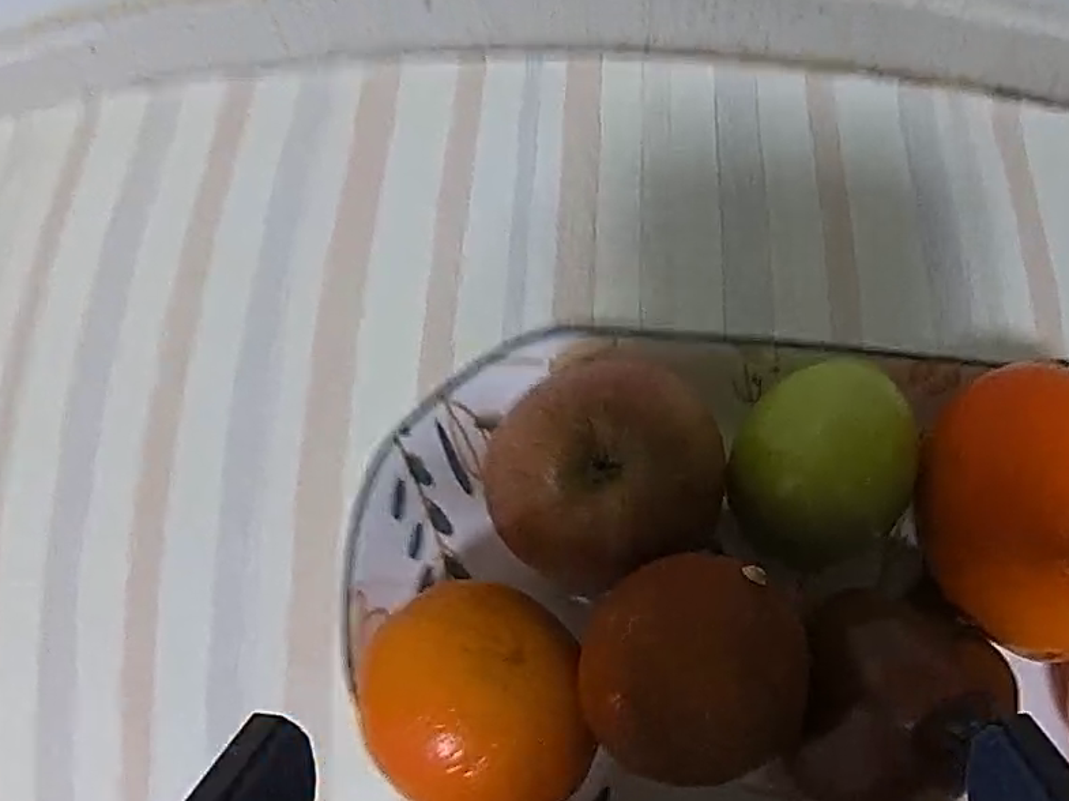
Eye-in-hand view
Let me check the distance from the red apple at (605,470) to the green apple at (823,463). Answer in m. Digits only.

0.058

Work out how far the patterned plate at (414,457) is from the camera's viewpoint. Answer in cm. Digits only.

24.1

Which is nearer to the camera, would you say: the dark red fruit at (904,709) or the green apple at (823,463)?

dark red fruit

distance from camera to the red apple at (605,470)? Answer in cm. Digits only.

19.7

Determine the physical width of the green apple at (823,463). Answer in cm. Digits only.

5.6

